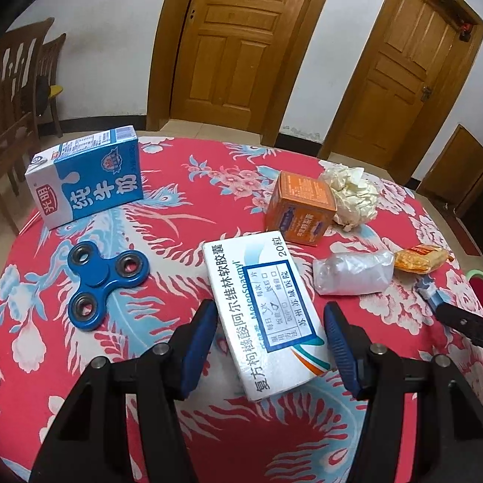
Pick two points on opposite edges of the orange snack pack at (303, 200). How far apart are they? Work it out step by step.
Physical size ≈ 5.9 cm
Edge pixels: (291, 241), (311, 178)
Size in the image = √((311 - 291)² + (241 - 178)²) = 66 px
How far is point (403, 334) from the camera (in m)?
0.17
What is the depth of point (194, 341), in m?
0.08
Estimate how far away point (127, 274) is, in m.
0.13
